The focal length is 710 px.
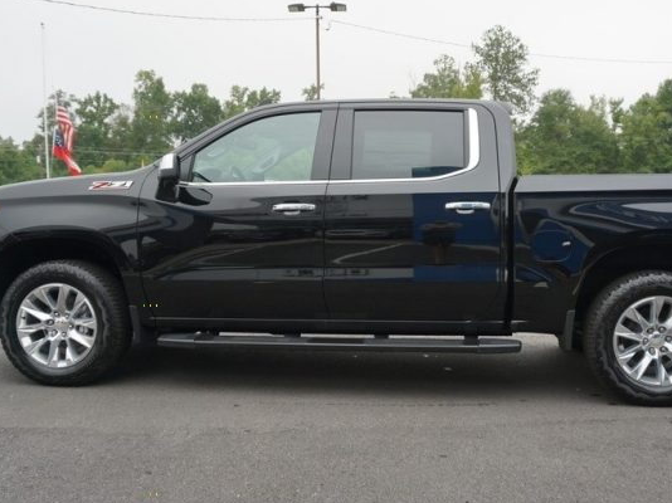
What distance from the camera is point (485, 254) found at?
14.7 feet

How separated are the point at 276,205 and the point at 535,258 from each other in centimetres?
173

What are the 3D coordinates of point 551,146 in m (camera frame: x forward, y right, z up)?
(65.07, 20.33, 9.90)

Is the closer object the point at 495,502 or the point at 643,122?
the point at 495,502

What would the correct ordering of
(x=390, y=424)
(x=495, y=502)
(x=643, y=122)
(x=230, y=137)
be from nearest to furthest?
(x=495, y=502) → (x=390, y=424) → (x=230, y=137) → (x=643, y=122)

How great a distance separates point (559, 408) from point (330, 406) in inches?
57.4

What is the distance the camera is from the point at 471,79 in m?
47.2

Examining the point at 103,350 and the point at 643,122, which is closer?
the point at 103,350

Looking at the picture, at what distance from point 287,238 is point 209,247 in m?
0.55

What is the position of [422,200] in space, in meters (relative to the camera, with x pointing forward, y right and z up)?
(4.54, 0.56, 0.33)

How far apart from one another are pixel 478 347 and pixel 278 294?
53.9 inches

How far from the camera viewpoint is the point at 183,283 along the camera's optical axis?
4924mm

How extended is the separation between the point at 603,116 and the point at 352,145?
68579 millimetres

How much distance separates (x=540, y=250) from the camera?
14.5 ft

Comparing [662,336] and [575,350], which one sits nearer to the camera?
[662,336]

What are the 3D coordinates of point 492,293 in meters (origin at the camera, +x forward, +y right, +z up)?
(4.51, 1.01, -0.27)

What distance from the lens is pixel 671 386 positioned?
4.31m

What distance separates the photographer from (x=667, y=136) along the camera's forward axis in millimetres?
61678

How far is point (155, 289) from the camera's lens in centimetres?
497

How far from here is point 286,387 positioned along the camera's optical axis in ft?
16.4

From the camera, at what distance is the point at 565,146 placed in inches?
2560

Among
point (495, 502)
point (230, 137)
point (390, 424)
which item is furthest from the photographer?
point (230, 137)

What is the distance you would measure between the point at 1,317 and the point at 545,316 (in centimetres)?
373
